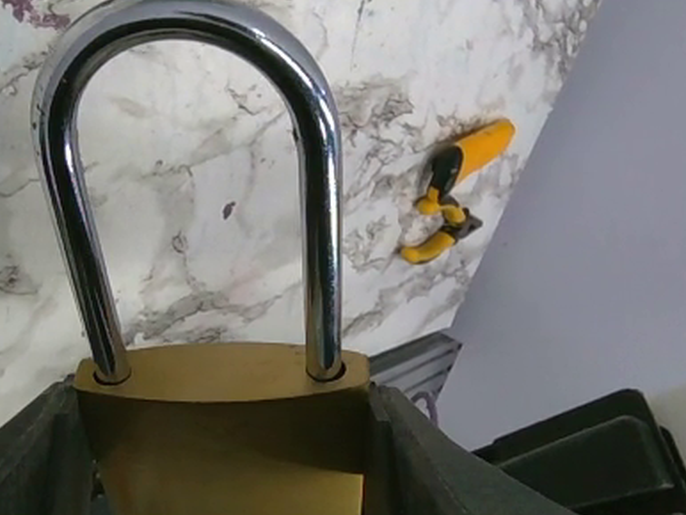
Distance from camera to the spot at pixel (678, 151): does it exceed 100cm?
(a) No
(b) Yes
(a)
How far back from the lens is the spot at pixel (646, 66)?
(a) 39.3cm
(b) 123.1cm
(c) 22.2cm
(d) 69.5cm
(d)
does the camera sit more than 50cm from the spot at pixel (535, 404)
(a) Yes
(b) No
(a)
Is the spot at pixel (685, 473) less than 50cm away from where the picture was taken?
(a) Yes
(b) No
(a)
Which is nearer in depth, the spot at pixel (382, 242) or the spot at pixel (638, 437)?
(a) the spot at pixel (638, 437)
(b) the spot at pixel (382, 242)
(a)
What is the distance between the camera and the spot at pixel (89, 47)?
(a) 9.7cm
(b) 6.3cm
(a)
